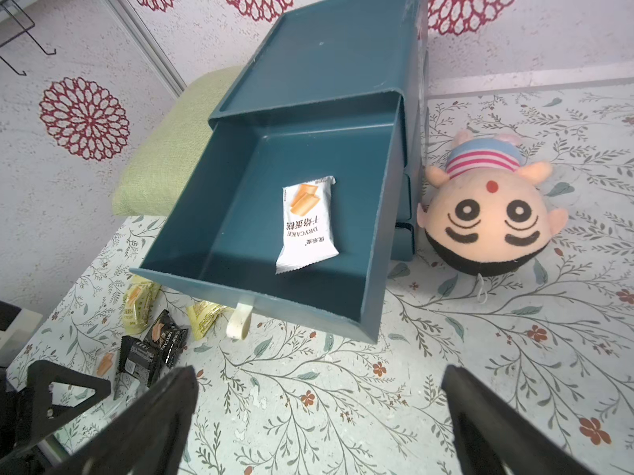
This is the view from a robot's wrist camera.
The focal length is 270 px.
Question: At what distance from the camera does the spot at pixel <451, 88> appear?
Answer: 0.511 m.

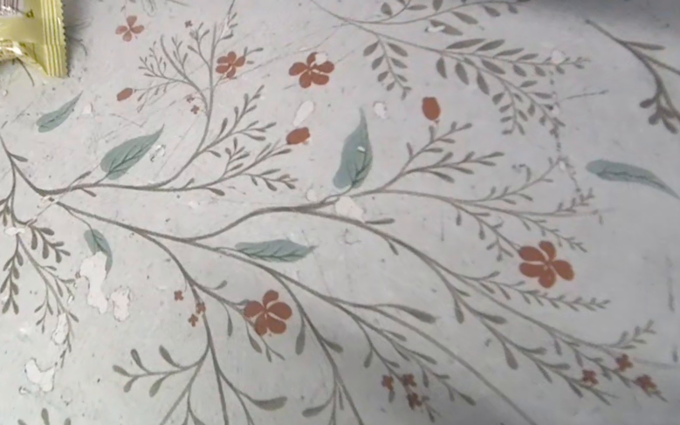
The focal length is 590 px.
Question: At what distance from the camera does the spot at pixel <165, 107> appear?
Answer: 0.248 m.

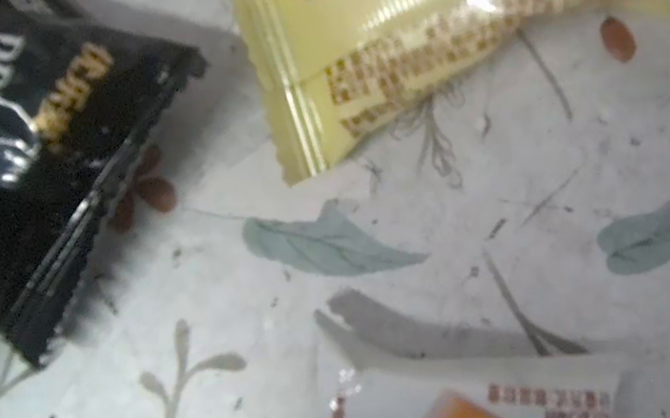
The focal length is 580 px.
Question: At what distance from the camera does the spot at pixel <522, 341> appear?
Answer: 0.100 m.

